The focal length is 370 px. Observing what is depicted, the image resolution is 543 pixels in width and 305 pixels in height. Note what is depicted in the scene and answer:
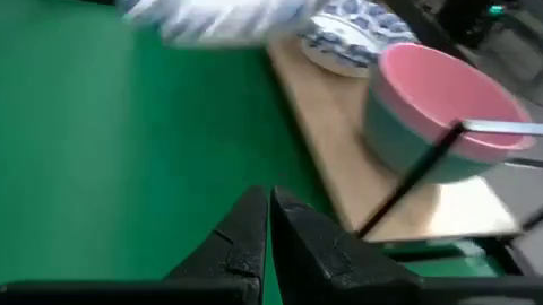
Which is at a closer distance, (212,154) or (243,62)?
(212,154)

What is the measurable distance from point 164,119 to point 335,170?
0.20 meters

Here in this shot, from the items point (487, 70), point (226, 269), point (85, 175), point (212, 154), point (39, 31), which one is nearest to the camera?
point (226, 269)

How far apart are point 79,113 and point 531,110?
10.191 ft

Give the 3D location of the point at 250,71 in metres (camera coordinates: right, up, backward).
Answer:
(-0.031, 0.116, -0.530)

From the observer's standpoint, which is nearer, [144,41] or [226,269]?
[226,269]

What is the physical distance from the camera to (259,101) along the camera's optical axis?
1.597 feet

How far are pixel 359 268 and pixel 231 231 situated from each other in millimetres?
26

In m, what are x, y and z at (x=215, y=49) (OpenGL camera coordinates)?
(-0.084, 0.155, -0.546)

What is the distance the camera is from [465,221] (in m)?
0.38

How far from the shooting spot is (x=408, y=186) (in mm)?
263

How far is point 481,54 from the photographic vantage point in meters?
3.19

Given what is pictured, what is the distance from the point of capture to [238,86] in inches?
19.50

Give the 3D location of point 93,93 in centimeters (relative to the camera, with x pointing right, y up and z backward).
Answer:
(-20.2, 6.7, -40.3)

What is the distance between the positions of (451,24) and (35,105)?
3.72 metres

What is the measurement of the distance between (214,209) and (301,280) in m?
0.28

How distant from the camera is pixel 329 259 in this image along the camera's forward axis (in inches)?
2.62

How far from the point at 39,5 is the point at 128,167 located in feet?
1.09

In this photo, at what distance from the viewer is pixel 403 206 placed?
14.26 inches

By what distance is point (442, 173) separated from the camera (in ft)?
1.12

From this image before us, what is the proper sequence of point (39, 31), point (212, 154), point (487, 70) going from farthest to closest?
point (487, 70) > point (39, 31) > point (212, 154)

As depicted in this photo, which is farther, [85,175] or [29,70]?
[29,70]

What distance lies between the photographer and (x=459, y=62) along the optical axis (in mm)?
402
